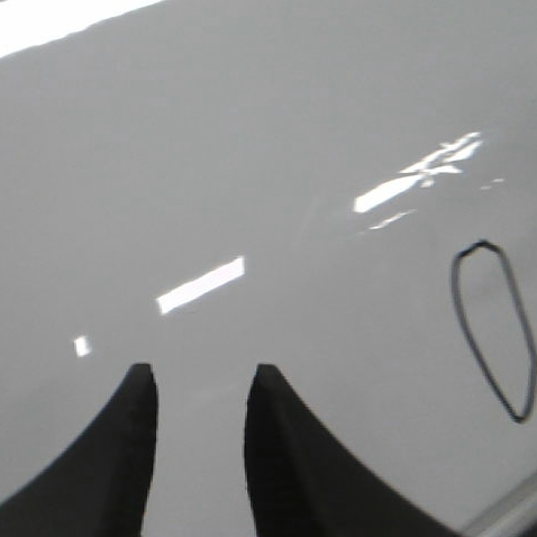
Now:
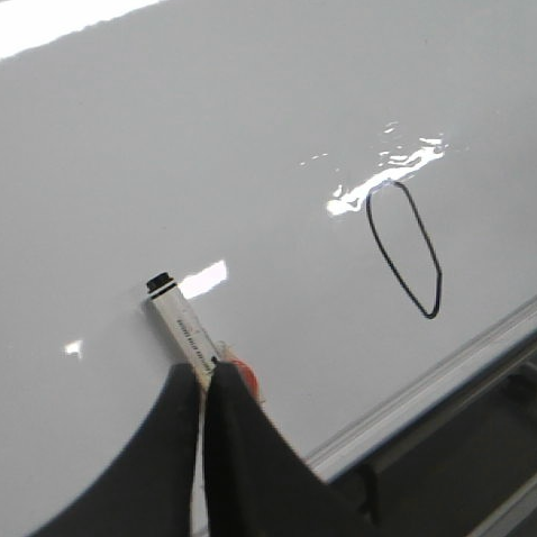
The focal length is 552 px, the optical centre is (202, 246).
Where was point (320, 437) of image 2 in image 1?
out of view
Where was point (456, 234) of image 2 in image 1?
out of view
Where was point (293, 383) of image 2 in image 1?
hidden
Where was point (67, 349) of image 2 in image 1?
hidden
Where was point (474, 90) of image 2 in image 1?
out of view
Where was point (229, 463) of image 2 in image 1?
on the gripper
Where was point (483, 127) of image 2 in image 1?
out of view
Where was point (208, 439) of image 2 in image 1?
on the gripper
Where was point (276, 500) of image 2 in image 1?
on the gripper
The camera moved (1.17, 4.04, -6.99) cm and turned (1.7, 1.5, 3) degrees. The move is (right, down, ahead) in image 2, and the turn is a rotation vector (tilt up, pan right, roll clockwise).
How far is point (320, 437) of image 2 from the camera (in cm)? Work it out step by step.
Same point in image 1: out of view, so can't triangulate
Estimated depth ~ 30.9 cm
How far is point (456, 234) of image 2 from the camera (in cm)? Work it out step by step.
Same point in image 1: out of view, so can't triangulate
Estimated depth ~ 35.7 cm
